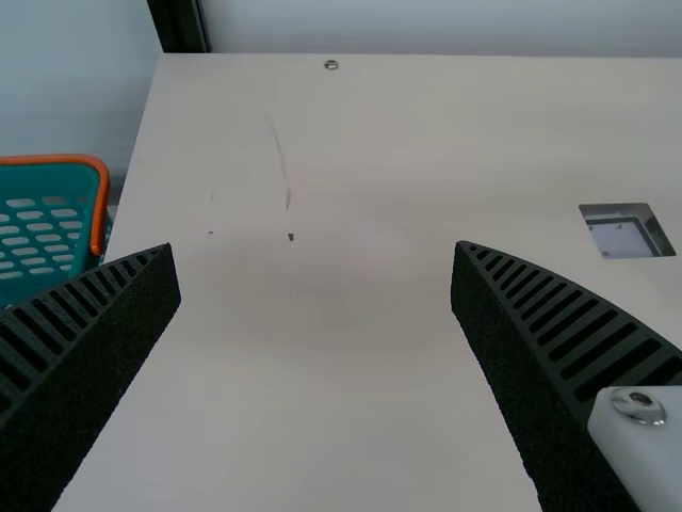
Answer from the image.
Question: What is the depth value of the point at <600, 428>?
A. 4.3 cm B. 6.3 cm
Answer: B

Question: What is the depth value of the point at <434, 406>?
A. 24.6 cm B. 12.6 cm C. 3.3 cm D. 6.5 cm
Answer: A

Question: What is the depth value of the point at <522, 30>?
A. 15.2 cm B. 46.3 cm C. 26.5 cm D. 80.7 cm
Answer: B

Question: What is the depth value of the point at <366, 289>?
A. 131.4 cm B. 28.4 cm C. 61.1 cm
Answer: B

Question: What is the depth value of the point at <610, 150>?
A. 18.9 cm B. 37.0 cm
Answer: B

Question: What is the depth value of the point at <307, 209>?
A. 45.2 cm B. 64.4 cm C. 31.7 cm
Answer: C

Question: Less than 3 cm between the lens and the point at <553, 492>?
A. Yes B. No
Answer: B

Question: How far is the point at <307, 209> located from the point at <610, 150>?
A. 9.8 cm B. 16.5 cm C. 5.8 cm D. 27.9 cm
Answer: D

